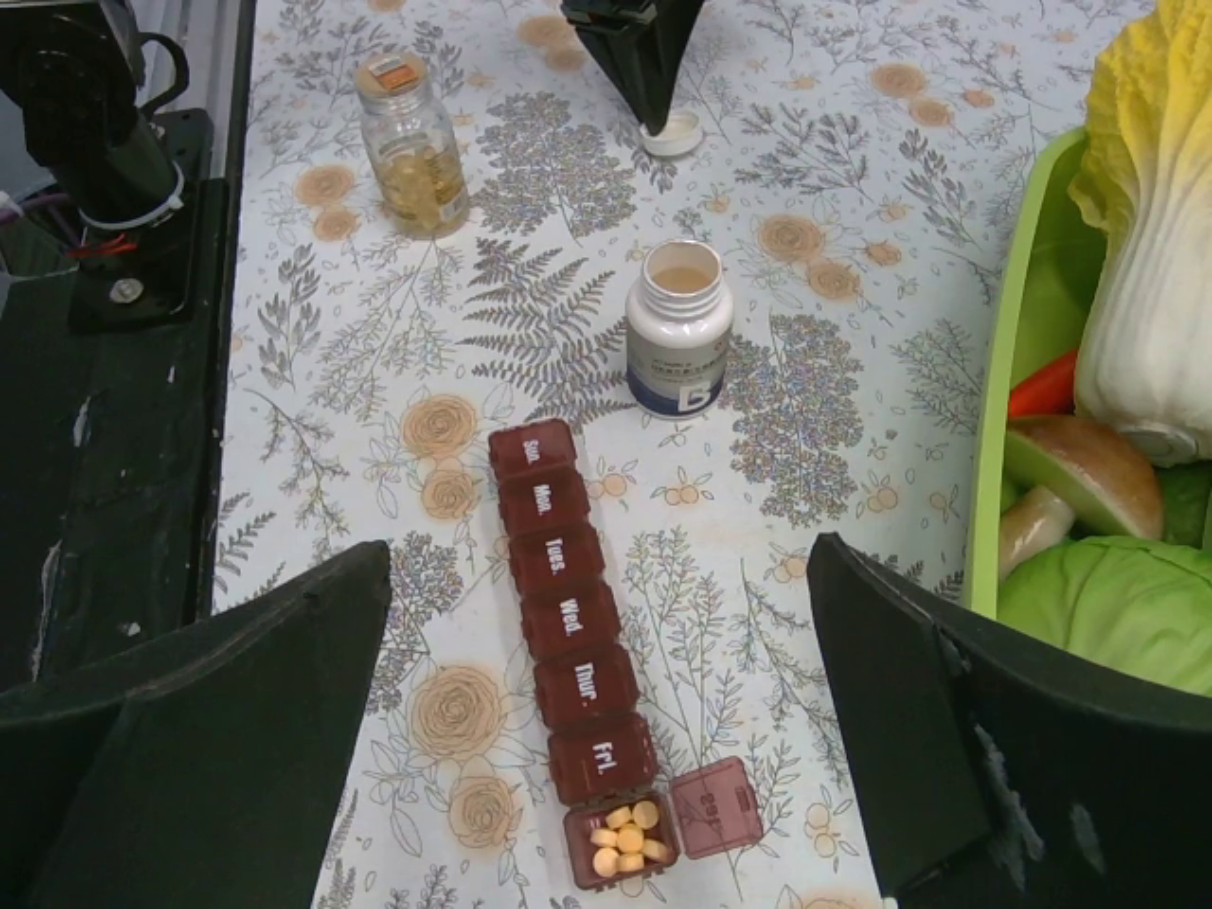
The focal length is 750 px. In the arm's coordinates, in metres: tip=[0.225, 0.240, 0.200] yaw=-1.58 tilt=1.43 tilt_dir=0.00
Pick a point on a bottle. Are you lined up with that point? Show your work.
Bottle: at (406, 122)
Going straight down, the gripper lands at: (614, 735)
Offset right in the image ≈ -0.110 m
Offset up in the image ≈ 0.300 m
Image right, in the arm's axes = (cos(yaw), sin(yaw)) = (cos(-1.58), sin(-1.58)) = (-0.009, -1.000)
Image up, in the arm's axes = (-sin(yaw), cos(yaw)) = (1.000, -0.009)
Move = offset right * image right + offset up * image up = -0.110 * (-0.009, -1.000) + 0.300 * (1.000, -0.009) = (0.301, 0.107) m
Target = tip + move = (0.225, 0.240) + (0.301, 0.107) = (0.526, 0.347) m
Length of the move = sqrt(0.301^2 + 0.107^2) = 0.319 m
Lined up (within 0.02 m)? 0.319 >= 0.02, so no
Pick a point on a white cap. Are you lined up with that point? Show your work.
White cap: at (678, 137)
Going straight down, the gripper lands at: (614, 735)
Offset right in the image ≈ 0.044 m
Offset up in the image ≈ 0.380 m
Image right, in the arm's axes = (cos(yaw), sin(yaw)) = (cos(-1.58), sin(-1.58)) = (-0.009, -1.000)
Image up, in the arm's axes = (-sin(yaw), cos(yaw)) = (1.000, -0.009)
Move = offset right * image right + offset up * image up = 0.044 * (-0.009, -1.000) + 0.380 * (1.000, -0.009) = (0.380, -0.047) m
Target = tip + move = (0.225, 0.240) + (0.380, -0.047) = (0.605, 0.193) m
Length of the move = sqrt(0.380^2 + (-0.047)^2) = 0.383 m
Lined up (within 0.02 m)? 0.383 >= 0.02, so no
